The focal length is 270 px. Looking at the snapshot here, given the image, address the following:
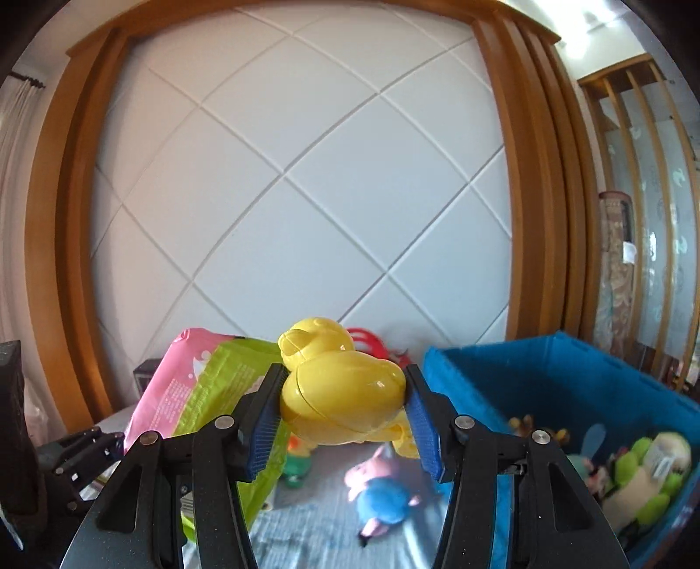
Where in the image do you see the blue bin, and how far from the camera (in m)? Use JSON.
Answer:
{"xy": [547, 381], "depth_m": 0.553}

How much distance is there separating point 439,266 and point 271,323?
547 millimetres

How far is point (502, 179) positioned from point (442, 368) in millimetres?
749

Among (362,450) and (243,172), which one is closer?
(362,450)

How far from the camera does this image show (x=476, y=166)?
0.765m

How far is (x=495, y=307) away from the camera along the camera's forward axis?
2.818 feet

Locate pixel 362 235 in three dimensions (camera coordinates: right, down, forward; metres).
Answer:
(0.051, -0.182, 0.771)

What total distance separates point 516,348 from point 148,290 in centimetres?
109.3

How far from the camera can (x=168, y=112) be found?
2.024ft

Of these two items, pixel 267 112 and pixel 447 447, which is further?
pixel 267 112

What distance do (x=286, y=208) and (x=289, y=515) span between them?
0.776 meters

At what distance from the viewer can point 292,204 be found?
73.5cm

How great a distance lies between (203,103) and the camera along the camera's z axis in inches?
24.90

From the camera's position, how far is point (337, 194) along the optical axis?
2.441ft

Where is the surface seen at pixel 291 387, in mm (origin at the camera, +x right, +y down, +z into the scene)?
(-20, 33, 96)

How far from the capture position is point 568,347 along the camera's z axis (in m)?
0.497

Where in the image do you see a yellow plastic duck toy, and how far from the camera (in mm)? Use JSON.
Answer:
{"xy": [341, 389], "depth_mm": 92}

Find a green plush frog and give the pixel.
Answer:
[643, 472]

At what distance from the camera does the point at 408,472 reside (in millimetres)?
532
